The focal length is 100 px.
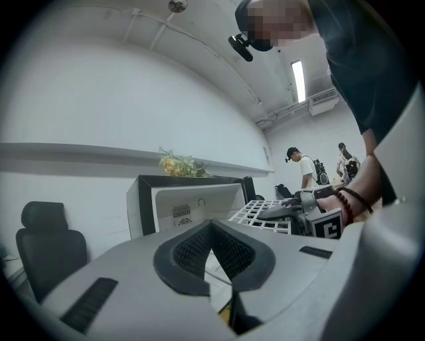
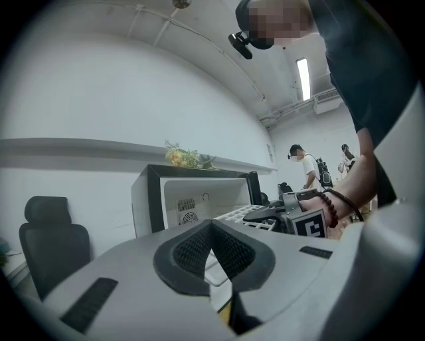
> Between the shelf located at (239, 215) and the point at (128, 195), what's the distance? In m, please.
Around 0.69 meters
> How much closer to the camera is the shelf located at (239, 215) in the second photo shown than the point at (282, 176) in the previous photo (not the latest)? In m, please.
2.56 meters
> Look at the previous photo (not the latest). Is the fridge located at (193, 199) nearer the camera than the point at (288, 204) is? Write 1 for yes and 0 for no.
0
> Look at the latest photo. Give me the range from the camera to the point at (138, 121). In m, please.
Around 0.58 meters
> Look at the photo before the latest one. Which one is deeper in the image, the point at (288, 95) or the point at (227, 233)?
The point at (288, 95)
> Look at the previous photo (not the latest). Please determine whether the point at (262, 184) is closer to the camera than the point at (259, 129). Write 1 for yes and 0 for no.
1
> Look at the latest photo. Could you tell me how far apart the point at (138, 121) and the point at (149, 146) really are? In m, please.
Around 0.21 meters
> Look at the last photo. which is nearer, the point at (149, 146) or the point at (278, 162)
The point at (149, 146)
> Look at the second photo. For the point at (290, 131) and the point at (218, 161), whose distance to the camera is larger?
The point at (290, 131)
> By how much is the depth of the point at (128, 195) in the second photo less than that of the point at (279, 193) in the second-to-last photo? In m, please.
2.05 meters
